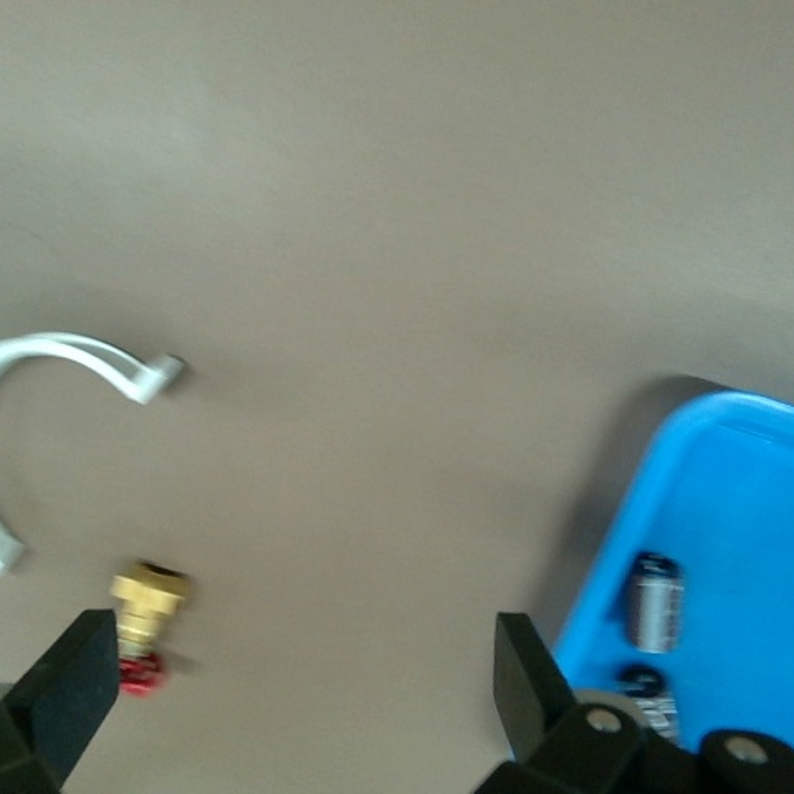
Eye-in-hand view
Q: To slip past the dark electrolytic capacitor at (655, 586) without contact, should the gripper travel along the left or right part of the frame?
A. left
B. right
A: A
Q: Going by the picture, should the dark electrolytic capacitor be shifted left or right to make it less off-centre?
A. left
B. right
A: A
